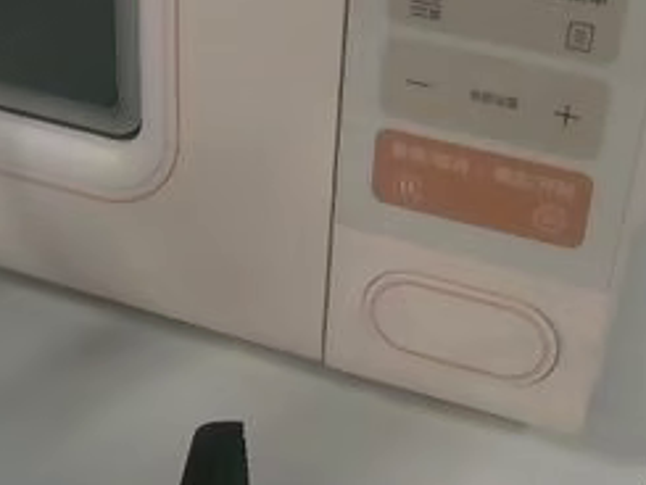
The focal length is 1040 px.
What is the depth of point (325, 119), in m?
0.280
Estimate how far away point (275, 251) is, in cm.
30.3
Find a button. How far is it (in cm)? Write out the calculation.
Location: (433, 320)
Opposite edges: (367, 304), (556, 351)
Size in the image = sqrt((556 - 367)**2 + (351 - 304)**2) = 195 px
Actual size ~ 5.5 cm
Depth = focal length * actual size / size in the image = 1040 * 5.5 / 195 = 29.3 cm
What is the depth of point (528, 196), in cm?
26.9
